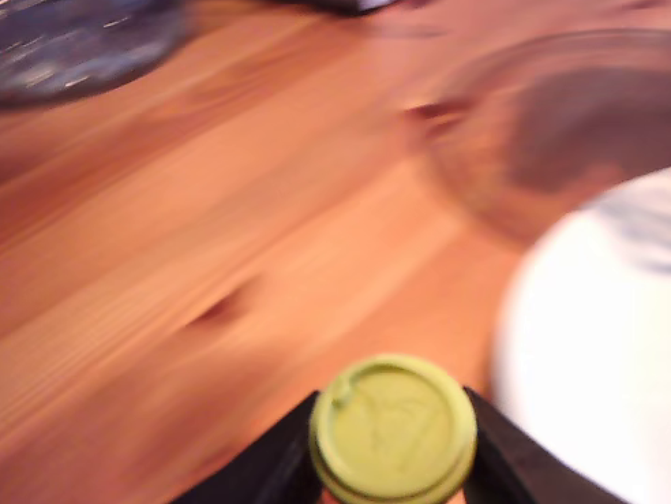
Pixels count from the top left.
closer to camera (the green coffee capsule at column 393, row 433 vs point column 182, row 73) - The green coffee capsule at column 393, row 433.
range to point column 72, row 324 - 229 mm.
point column 523, row 200 depth (from camera) - 247 mm.
point column 47, row 389 depth - 208 mm.
point column 83, row 389 range from camera - 206 mm.
